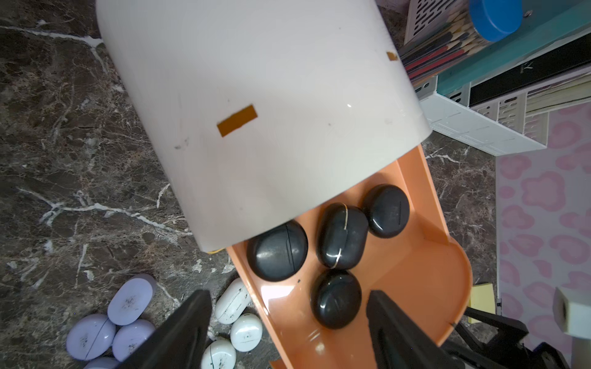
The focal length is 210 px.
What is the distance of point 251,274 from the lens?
0.164 m

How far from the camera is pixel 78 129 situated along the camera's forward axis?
0.284 m

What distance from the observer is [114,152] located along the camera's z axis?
0.295 meters

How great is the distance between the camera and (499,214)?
58.8 centimetres

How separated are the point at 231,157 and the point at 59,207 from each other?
322mm

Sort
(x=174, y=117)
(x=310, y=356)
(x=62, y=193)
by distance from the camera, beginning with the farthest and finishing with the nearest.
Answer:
(x=62, y=193)
(x=310, y=356)
(x=174, y=117)

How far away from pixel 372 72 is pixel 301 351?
206mm

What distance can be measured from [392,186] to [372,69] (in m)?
0.107

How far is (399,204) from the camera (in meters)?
0.192

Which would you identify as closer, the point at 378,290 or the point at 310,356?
the point at 378,290

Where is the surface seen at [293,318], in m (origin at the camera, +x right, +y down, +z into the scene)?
(0.004, 0.107, 0.176)

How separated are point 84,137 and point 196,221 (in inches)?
11.29

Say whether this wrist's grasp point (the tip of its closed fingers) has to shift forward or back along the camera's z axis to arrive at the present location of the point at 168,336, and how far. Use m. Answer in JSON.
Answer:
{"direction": "back", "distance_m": 0.029}

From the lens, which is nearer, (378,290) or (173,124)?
(378,290)

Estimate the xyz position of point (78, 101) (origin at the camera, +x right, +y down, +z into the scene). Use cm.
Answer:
(-29.1, -10.8, 28.6)

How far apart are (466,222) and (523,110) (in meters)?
0.244

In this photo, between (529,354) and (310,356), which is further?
(529,354)

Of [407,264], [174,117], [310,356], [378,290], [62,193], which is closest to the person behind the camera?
[378,290]

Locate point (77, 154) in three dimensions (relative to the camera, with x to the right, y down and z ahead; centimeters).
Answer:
(-28.9, -3.8, 28.3)

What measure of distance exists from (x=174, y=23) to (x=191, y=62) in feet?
0.072

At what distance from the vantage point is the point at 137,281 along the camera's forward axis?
275mm

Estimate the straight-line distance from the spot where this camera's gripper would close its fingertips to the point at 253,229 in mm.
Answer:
38

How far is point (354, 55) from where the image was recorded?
121 millimetres

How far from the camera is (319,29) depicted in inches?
4.50

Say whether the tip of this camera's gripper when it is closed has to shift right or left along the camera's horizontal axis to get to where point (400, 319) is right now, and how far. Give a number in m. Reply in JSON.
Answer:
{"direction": "right", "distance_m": 0.041}

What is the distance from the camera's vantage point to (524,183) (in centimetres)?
54.4

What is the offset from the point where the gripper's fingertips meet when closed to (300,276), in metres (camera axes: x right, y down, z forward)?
(0.010, 0.024, 0.084)
